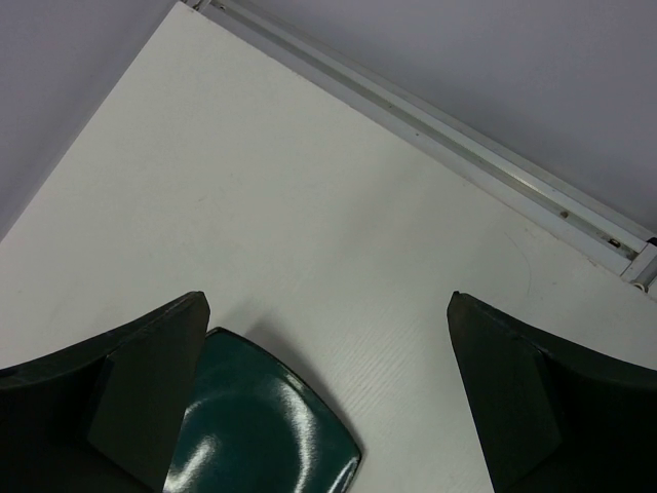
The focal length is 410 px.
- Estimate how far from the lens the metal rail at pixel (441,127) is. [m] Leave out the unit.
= 0.390
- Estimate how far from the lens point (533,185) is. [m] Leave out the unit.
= 0.350
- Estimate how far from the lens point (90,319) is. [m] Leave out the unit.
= 0.471
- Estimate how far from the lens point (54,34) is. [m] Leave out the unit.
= 0.506
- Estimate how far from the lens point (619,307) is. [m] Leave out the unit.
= 0.293
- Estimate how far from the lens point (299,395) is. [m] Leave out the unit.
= 0.335
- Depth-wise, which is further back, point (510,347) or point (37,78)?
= point (37,78)
